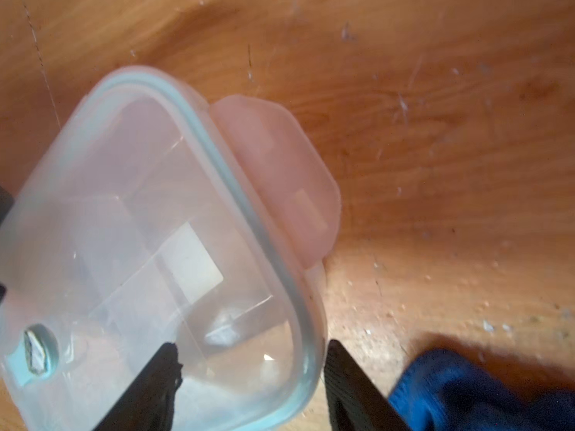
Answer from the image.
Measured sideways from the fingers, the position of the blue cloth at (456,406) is 0.088 m to the right.
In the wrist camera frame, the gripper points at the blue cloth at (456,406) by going down.
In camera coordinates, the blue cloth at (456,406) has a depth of 0.112 m.
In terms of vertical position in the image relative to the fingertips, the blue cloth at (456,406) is further down.
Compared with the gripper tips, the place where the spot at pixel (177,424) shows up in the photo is lower.
